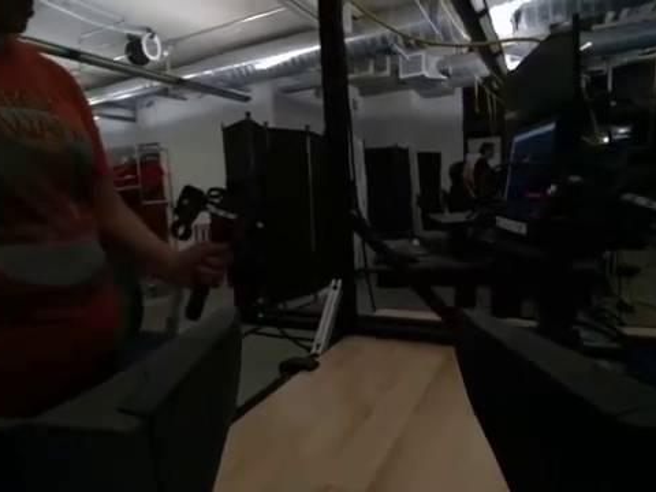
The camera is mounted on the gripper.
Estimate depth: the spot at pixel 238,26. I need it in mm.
4787 millimeters
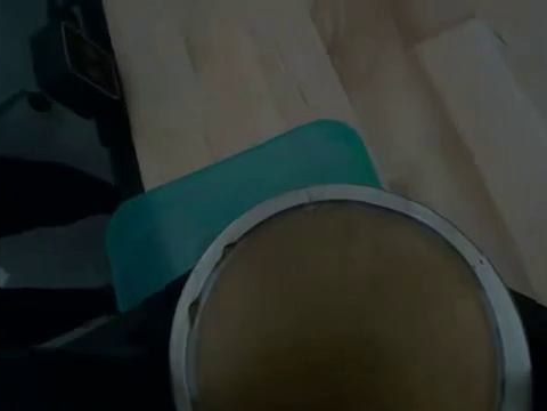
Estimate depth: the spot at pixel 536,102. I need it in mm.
202 millimeters
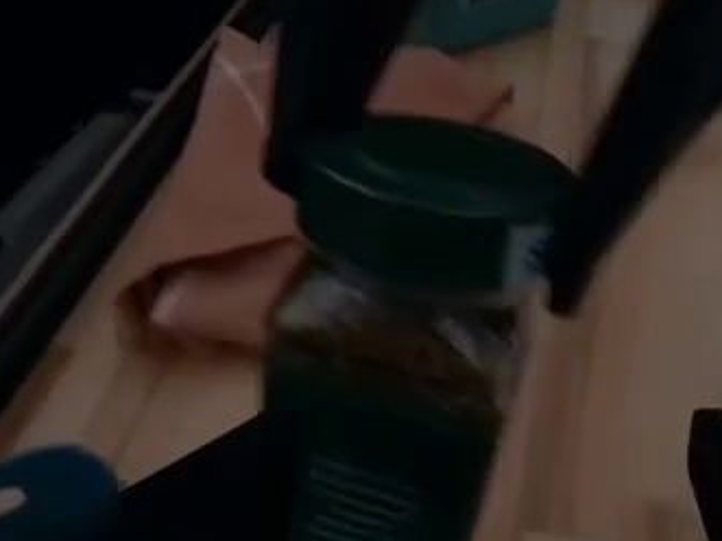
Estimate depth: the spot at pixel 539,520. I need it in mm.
298 millimeters
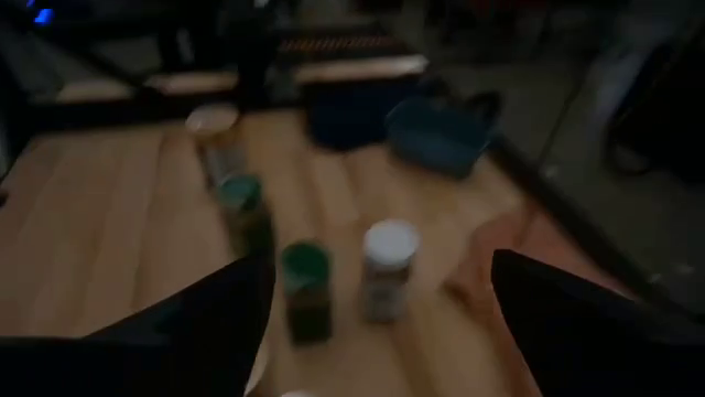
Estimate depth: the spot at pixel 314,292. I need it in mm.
295 millimeters
